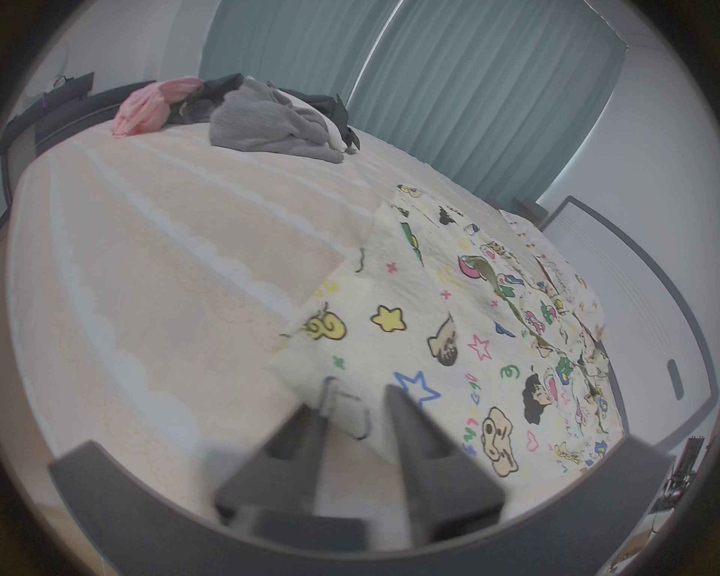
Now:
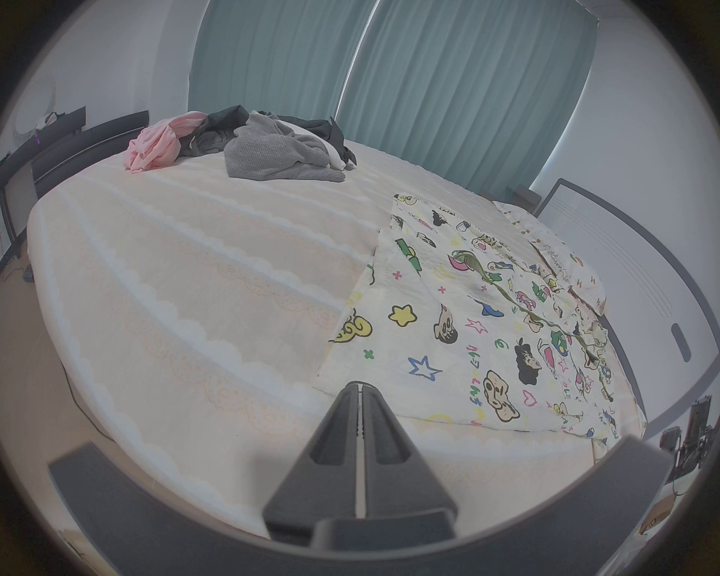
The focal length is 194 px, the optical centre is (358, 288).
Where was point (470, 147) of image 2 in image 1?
[481, 153]
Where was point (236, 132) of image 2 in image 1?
[226, 96]
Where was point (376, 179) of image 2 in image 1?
[379, 167]
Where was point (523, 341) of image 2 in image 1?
[533, 370]
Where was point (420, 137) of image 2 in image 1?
[432, 135]
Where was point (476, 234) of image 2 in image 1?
[485, 240]
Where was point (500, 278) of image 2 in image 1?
[512, 294]
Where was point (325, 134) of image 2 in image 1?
[327, 111]
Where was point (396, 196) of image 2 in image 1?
[399, 186]
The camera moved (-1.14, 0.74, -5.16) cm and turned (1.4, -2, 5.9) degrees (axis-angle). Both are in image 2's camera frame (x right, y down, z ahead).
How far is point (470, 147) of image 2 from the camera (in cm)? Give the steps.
Match in image 1: (481, 153)
Lens distortion: too large to triangulate
Estimated depth ~ 112.5 cm
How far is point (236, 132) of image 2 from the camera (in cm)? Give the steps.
Match in image 1: (226, 96)
Lens distortion: too large to triangulate
Estimated depth ~ 25.2 cm
